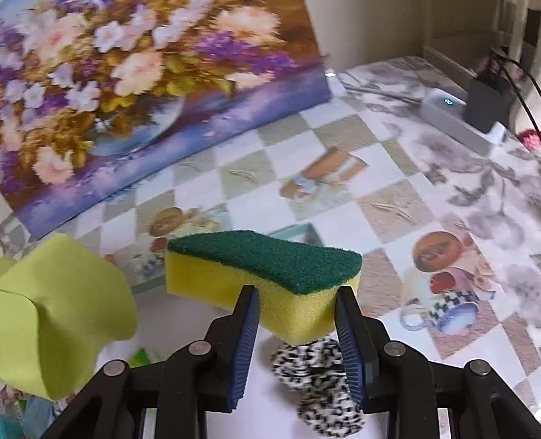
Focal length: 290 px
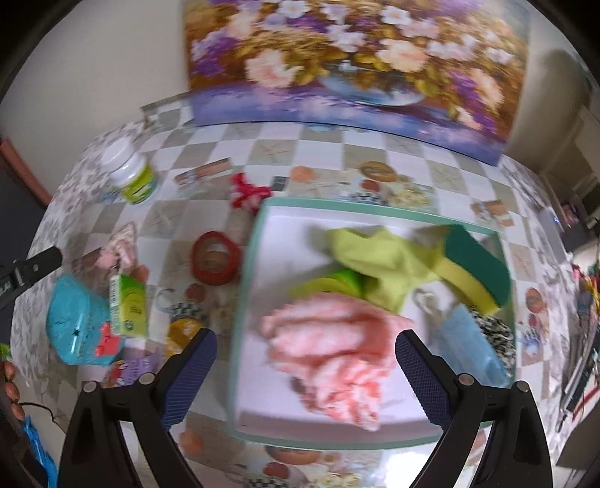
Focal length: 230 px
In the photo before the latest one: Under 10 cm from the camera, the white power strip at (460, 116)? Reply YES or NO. NO.
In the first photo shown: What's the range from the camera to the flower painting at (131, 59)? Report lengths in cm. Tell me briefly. Around 30.9 cm.
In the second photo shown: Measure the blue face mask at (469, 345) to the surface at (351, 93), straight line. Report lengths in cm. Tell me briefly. approx 36.5 cm
